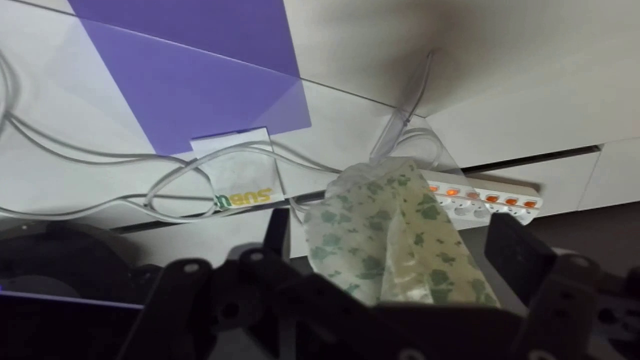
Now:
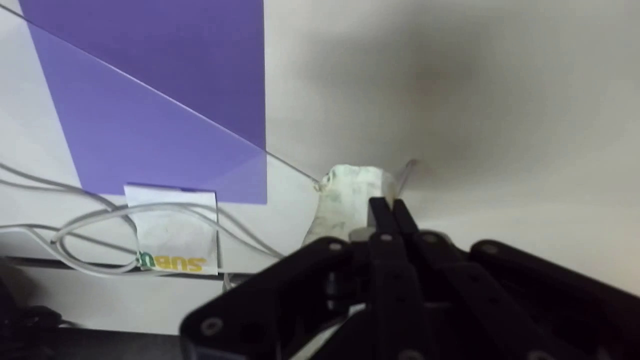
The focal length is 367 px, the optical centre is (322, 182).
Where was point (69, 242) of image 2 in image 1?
[157, 204]
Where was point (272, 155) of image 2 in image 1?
[307, 80]
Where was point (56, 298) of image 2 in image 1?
[158, 255]
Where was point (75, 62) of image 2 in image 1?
[125, 41]
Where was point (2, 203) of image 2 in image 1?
[96, 183]
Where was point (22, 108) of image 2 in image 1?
[92, 94]
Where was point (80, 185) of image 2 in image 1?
[154, 151]
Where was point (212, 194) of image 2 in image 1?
[263, 129]
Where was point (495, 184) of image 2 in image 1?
[510, 52]
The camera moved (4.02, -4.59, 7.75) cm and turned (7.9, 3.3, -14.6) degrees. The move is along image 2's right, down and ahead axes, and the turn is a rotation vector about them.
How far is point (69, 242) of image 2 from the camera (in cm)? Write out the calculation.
In image 1: (157, 204)
Lens distortion: small
With the camera's turn undone = (157, 204) rotated by (-7.9, -3.3, 14.6) degrees = (122, 209)
Shift in x = 122 - 69 = 53 px
Pixels from centre = 122 - 322 = -200 px
Depth = (focal length * move right - pixels from centre * move ahead) / shift = (367 * 4.02 - (-200) * 7.75) / 53 = (1475.34 - (-1550)) / 53 = 3025.34 / 53 = 57.1 cm
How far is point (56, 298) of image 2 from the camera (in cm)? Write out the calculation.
In image 1: (158, 255)
Lens distortion: small
With the camera's turn undone = (158, 255) rotated by (-7.9, -3.3, 14.6) degrees = (106, 262)
Shift in x = 106 - 56 = 50 px
Pixels from centre = 106 - 322 = -216 px
Depth = (focal length * move right - pixels from centre * move ahead) / shift = (367 * 4.02 - (-216) * 7.75) / 50 = (1475.34 - (-1674)) / 50 = 3149.34 / 50 = 63.0 cm
